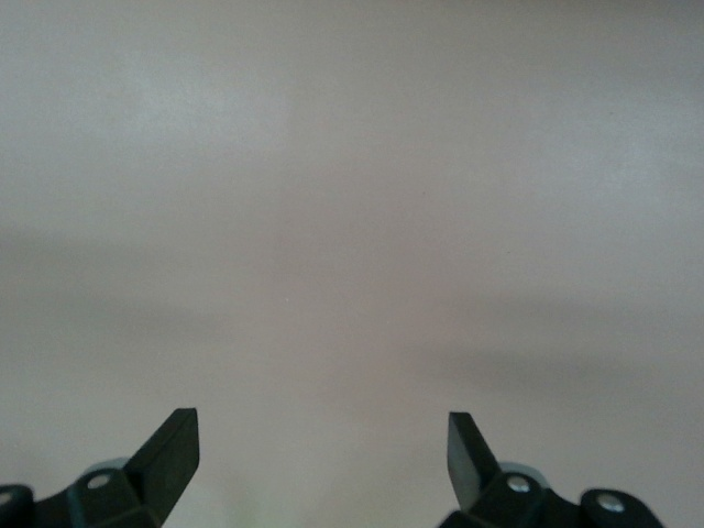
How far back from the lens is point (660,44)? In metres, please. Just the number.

0.475

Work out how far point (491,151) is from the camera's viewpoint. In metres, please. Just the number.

0.508

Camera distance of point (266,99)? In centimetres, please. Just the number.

51.1

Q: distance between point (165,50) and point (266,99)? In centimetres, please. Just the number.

13.5

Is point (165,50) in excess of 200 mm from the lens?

yes

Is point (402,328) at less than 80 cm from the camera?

yes

